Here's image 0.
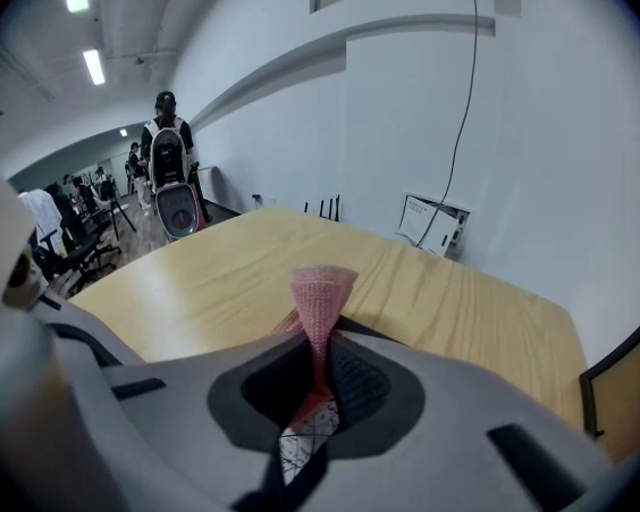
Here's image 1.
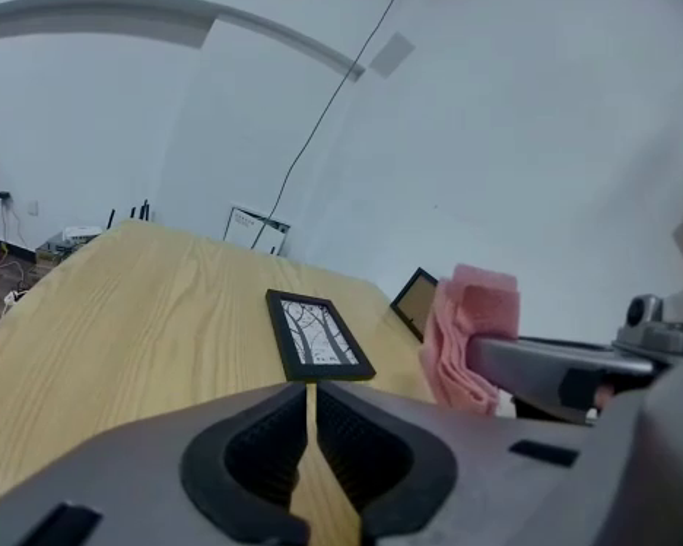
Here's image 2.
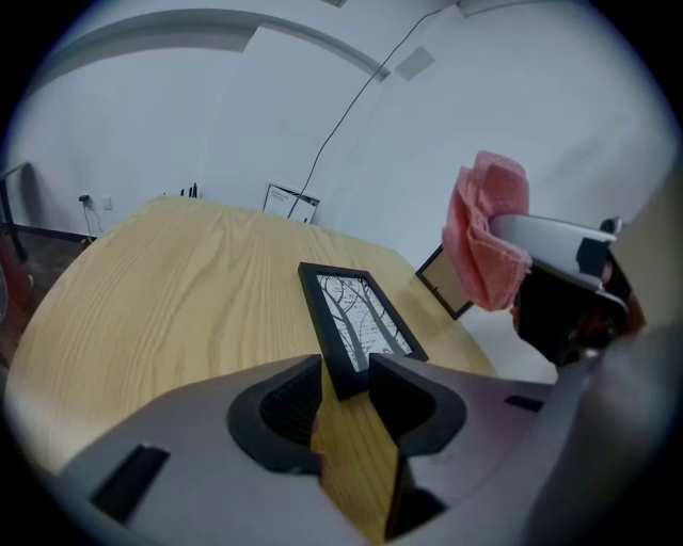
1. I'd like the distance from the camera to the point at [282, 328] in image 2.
5.3 inches
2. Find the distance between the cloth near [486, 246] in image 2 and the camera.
3.2 inches
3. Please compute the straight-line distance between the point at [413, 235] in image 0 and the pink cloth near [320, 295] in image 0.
31.4 inches
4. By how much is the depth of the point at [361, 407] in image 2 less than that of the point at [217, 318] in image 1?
4.8 inches
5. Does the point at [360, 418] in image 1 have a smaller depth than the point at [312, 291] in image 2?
yes
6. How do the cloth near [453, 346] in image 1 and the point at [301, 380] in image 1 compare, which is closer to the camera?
the cloth near [453, 346] in image 1
